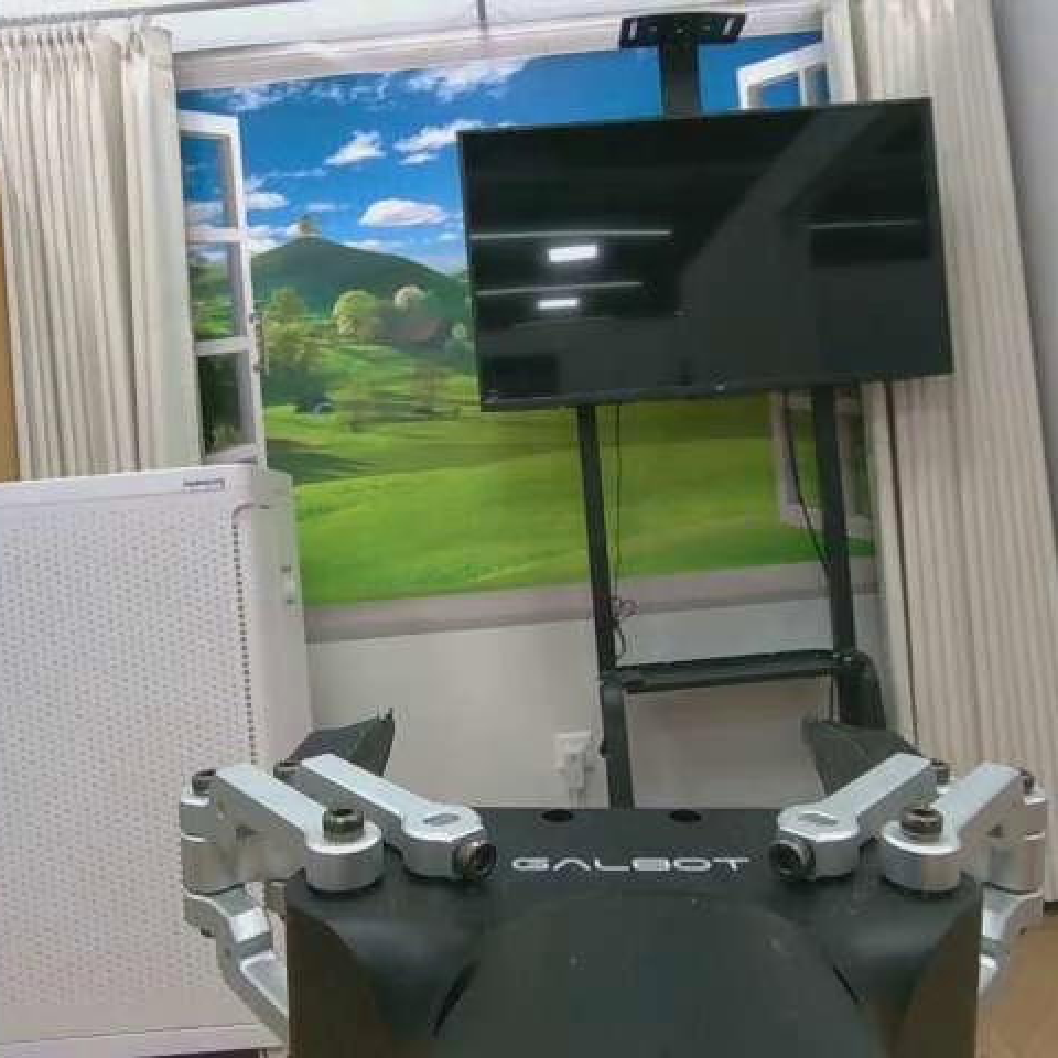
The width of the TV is 0.56m.
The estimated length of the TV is 0.94m.
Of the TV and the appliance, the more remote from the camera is the TV.
